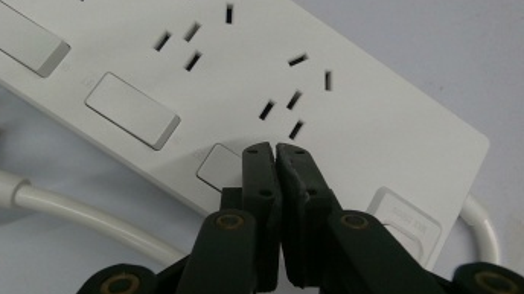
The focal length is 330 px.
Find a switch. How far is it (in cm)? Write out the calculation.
Pixel: (17, 35)
Edges: (9, 54), (30, 20)
Apparent size = √((30 − 9)² + (54 − 20)²) = 40 px
True size ≈ 1.3 cm
Distance = focal length × true size / apparent size = 330 × 1.3 / 40 = 10.7 cm
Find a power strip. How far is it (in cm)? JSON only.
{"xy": [183, 73], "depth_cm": 11.7}
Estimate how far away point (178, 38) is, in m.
0.12
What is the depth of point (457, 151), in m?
0.13
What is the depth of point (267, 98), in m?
0.12
